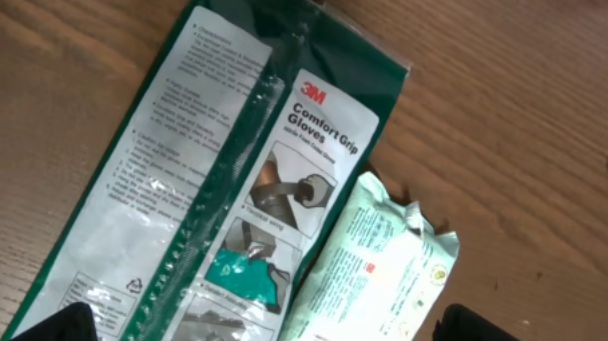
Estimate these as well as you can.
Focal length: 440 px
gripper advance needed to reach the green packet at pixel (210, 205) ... 13.6cm
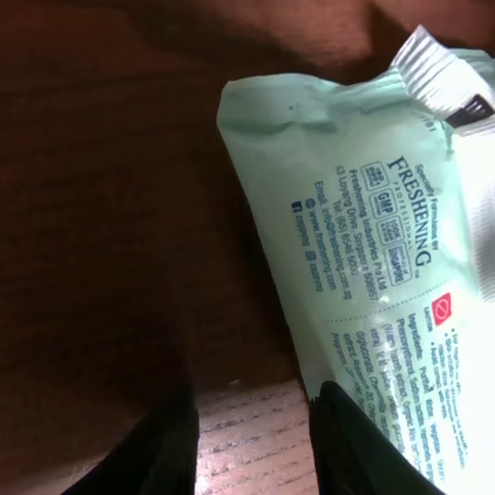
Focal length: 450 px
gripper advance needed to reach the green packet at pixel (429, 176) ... 1.5cm
